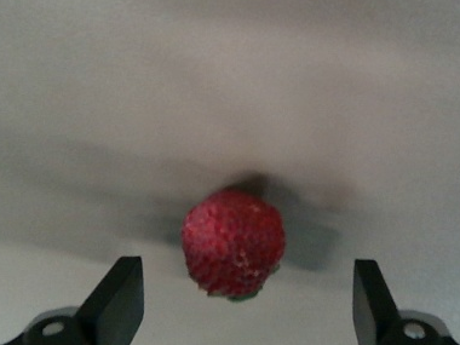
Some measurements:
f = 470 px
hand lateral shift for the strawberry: 0.3cm to the left.
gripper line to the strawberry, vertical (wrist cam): 2.9cm up.
